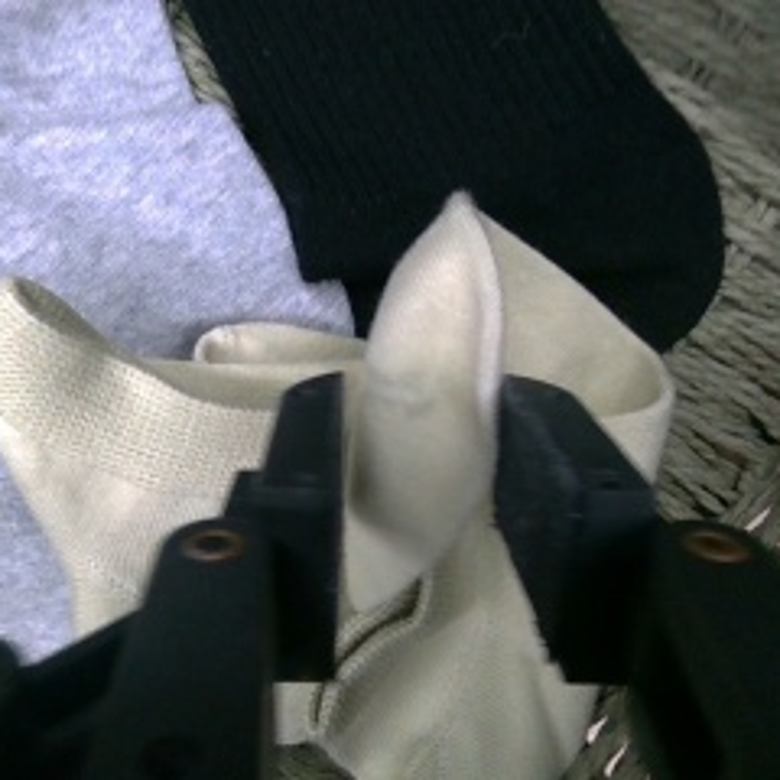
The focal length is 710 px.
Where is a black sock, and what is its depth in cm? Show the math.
Pixel: (411, 102)
Endpoints: (271, 173), (710, 173)
Size in the image = 710 − 271 = 439 px
True size ≈ 8.7 cm
Distance from the camera = focal length × true size ÷ size in the image = 710 × 8.7 ÷ 439 = 14.1 cm
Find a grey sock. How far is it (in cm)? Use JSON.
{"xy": [34, 157], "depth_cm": 13.6}
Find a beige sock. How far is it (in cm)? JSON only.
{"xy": [128, 433], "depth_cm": 11.7}
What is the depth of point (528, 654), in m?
0.142
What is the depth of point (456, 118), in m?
0.140
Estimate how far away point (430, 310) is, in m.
0.095
